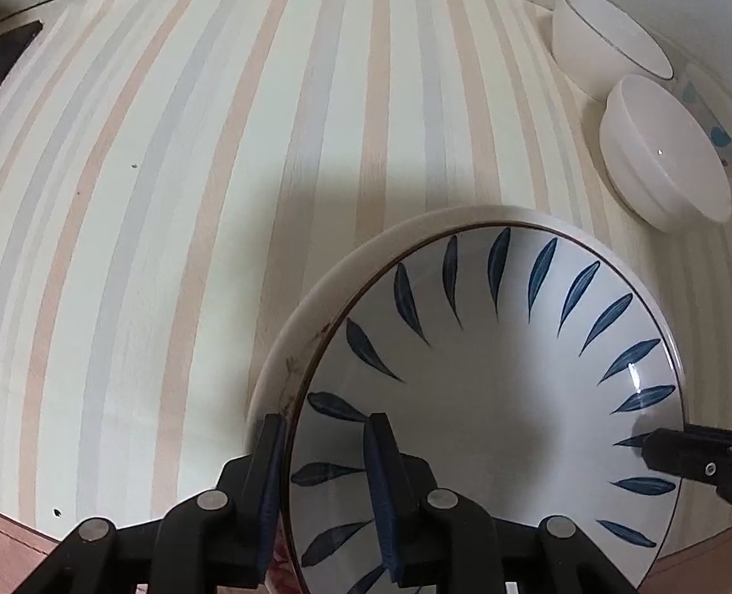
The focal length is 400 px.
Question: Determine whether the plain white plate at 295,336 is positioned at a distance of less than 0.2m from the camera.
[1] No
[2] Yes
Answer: 2

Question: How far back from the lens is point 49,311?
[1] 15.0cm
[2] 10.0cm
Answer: 1

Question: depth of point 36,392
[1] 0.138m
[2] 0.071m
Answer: 1

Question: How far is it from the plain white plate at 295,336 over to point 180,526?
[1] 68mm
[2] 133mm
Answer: 1

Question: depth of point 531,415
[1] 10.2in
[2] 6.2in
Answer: 2

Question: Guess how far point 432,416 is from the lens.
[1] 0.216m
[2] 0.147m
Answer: 2

